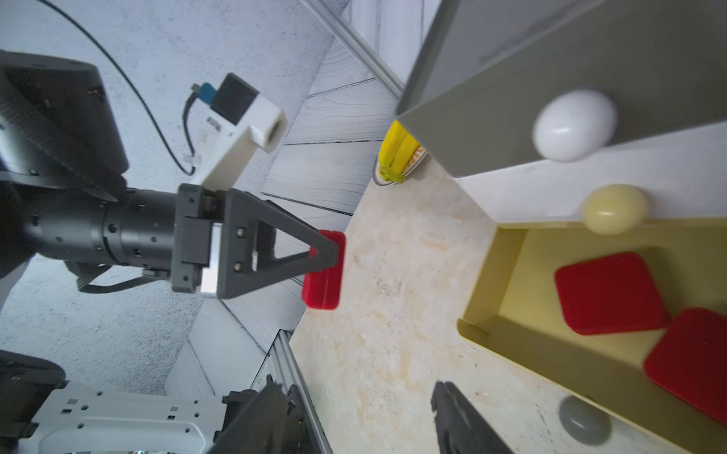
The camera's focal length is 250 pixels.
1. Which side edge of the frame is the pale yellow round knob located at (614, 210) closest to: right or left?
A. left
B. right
B.
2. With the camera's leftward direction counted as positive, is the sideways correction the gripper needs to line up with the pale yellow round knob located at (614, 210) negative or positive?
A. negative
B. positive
A.
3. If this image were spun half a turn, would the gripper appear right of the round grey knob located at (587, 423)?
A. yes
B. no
A.
